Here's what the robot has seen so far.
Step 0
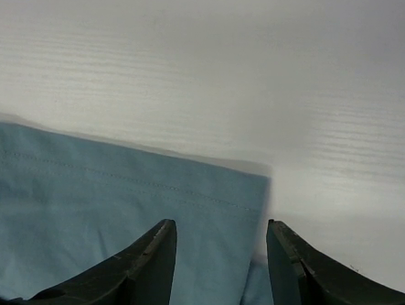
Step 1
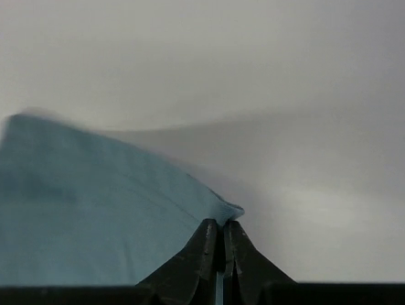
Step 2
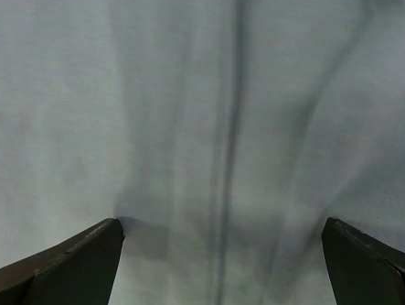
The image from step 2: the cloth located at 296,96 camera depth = 13.2 centimeters
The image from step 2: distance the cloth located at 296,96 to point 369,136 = 3.2 centimeters
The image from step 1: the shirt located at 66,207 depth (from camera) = 24.6 centimeters
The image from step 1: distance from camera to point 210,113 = 22.6 centimeters
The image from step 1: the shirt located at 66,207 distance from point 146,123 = 8.1 centimeters
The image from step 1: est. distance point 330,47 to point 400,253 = 13.5 centimeters
